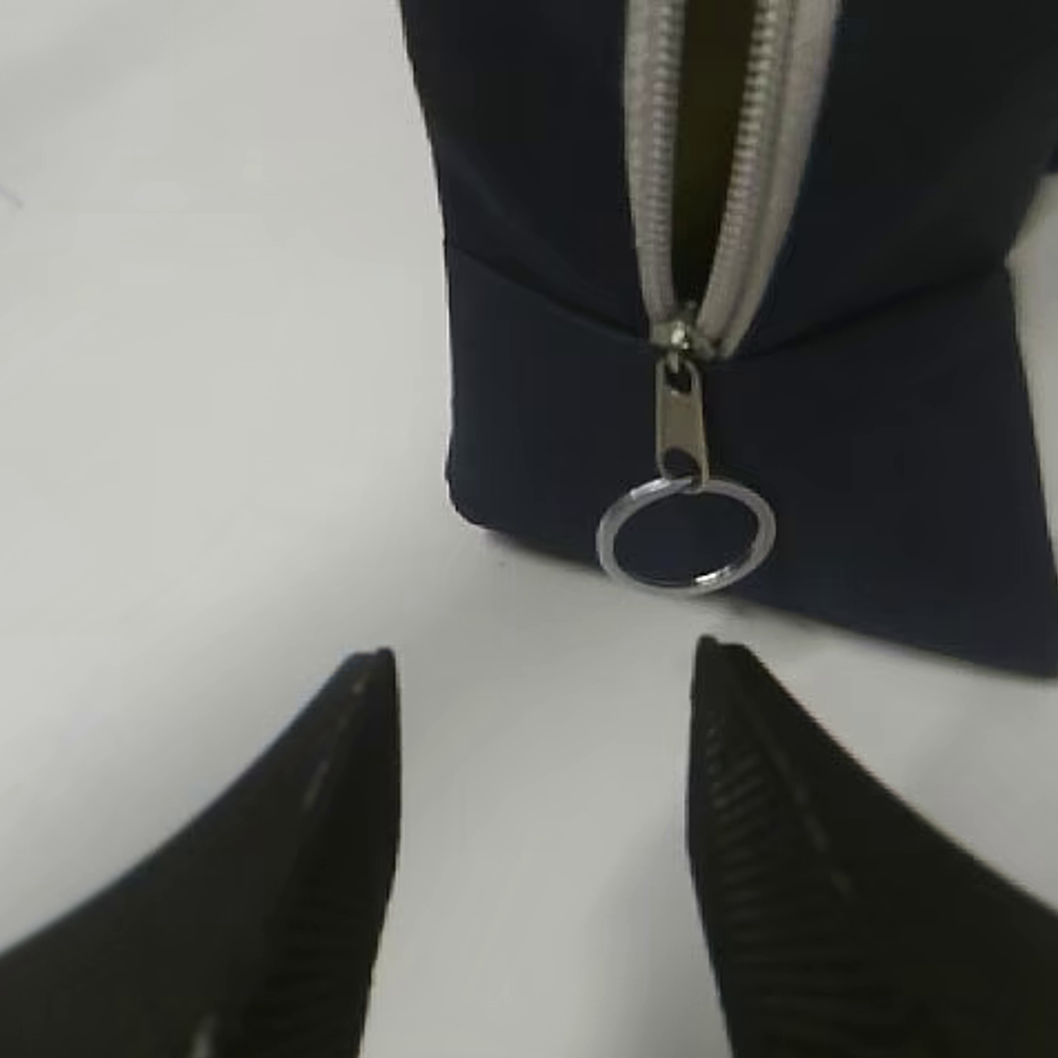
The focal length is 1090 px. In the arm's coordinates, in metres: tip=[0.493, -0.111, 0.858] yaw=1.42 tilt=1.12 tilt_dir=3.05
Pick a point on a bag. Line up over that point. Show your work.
Bag: pixel (732, 216)
Where the gripper would land: (606, 977)
Gap right in the picture ≈ 0.028 m
Gap up in the picture ≈ 0.056 m
Picture right, in the arm's axes = (cos(yaw), sin(yaw)) = (cos(1.42), sin(1.42)) = (0.150, 0.989)
Picture up, in the arm's axes = (-sin(yaw), cos(yaw)) = (-0.989, 0.150)
Move = gap right · picture right + gap up · picture up = 0.028 · (0.150, 0.989) + 0.056 · (-0.989, 0.150) = (-0.051, 0.036) m
Target = tip + move = (0.493, -0.111) + (-0.051, 0.036) = (0.442, -0.075) m
Distance to move = √((-0.051)² + 0.036²) = 0.062 m
Already lined up (within 0.02 m)? 0.062 ≥ 0.02, so no
